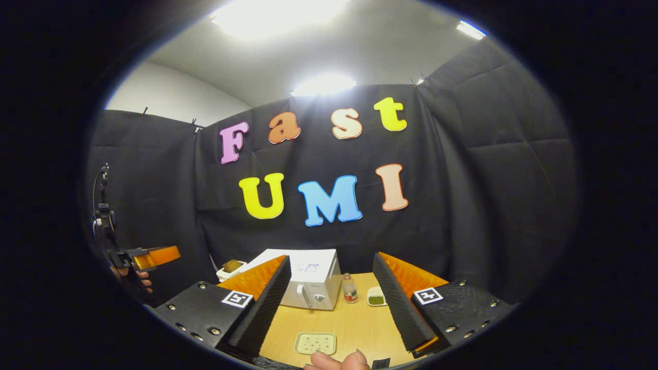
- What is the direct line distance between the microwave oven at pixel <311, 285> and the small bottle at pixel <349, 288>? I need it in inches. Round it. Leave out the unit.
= 7
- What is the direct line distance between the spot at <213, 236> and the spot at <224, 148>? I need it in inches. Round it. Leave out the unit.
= 30
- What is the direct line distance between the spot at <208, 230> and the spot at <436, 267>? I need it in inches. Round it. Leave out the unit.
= 65
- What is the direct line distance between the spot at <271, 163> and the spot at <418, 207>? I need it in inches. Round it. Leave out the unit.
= 38
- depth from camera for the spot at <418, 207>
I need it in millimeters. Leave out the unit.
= 870
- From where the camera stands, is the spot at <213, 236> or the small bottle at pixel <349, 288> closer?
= small bottle at pixel <349, 288>
